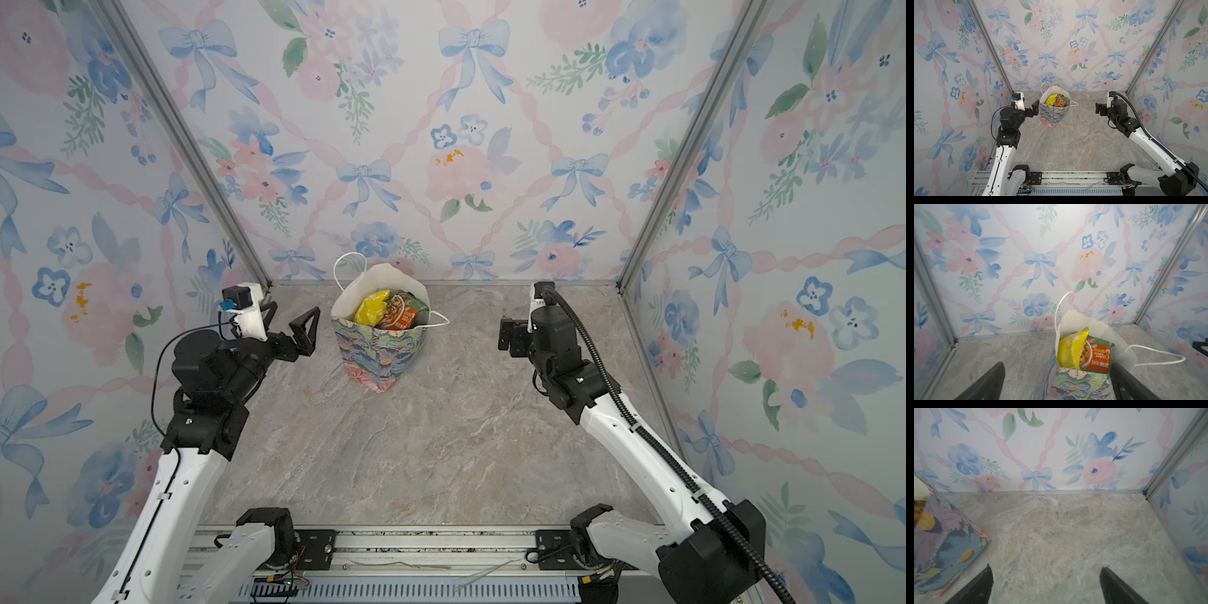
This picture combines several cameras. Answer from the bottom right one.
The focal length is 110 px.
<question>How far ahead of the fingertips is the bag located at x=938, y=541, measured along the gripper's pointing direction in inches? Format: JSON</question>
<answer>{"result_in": 4}</answer>
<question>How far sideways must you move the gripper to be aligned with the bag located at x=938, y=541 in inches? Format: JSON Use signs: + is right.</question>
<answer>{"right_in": -8}</answer>
